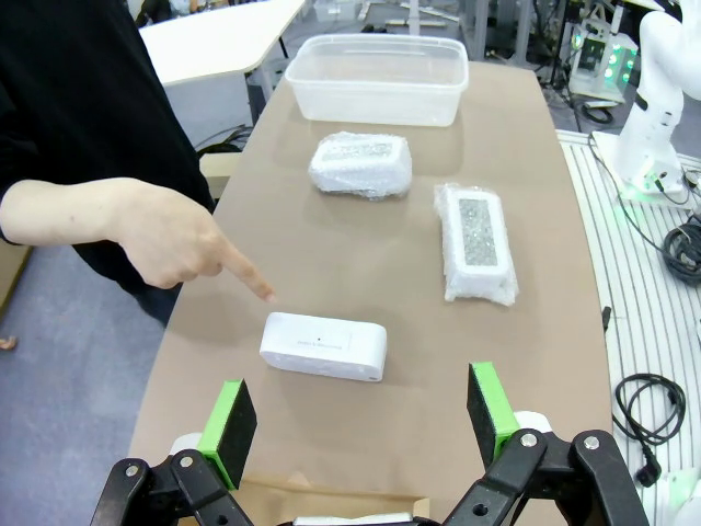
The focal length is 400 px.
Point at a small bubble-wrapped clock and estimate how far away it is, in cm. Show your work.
Location: (360, 164)
Edge pixels: (310, 162), (411, 168)
Span in pixels = sqrt((411 - 310)^2 + (168 - 162)^2) = 101 px
Real span ≈ 15.2 cm
Depth = focal length * real span / span in pixels = 400 * 15.2 / 101 = 60.2 cm
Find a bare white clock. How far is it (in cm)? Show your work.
Location: (323, 346)
Edge pixels: (262, 339), (385, 354)
Span in pixels = sqrt((385 - 262)^2 + (354 - 339)^2) = 124 px
Real span ≈ 13.4 cm
Depth = focal length * real span / span in pixels = 400 * 13.4 / 124 = 43.2 cm
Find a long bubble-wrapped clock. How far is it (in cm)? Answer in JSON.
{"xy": [473, 240], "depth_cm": 48.9}
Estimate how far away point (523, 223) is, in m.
0.567
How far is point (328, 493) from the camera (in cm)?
38.8
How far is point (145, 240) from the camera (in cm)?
33.6
